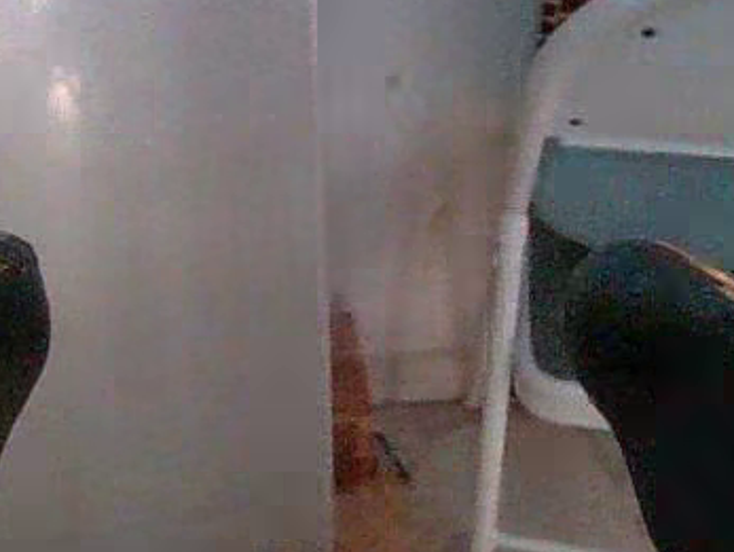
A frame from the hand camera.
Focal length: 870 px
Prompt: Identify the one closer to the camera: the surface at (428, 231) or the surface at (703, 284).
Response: The surface at (703, 284).

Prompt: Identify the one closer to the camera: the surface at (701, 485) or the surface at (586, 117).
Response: The surface at (701, 485).

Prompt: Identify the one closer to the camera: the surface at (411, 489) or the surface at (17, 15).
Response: The surface at (17, 15).

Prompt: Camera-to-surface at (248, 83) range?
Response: 0.482 meters.

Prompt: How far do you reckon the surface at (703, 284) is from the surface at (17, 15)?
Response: 0.419 meters.

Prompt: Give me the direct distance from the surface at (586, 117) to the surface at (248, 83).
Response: 0.252 meters.

